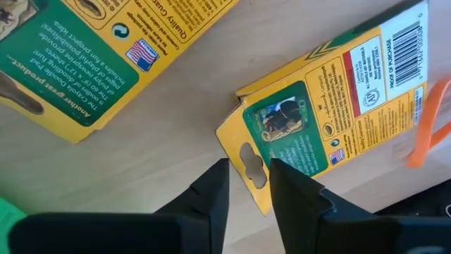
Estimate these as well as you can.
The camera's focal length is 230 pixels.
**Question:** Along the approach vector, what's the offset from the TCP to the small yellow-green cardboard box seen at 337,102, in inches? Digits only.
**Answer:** 0.6

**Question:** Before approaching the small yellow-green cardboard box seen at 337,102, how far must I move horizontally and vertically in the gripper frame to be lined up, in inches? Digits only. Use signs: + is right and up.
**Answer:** 1.8, 1.1

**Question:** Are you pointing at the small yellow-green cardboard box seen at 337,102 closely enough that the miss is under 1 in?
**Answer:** no

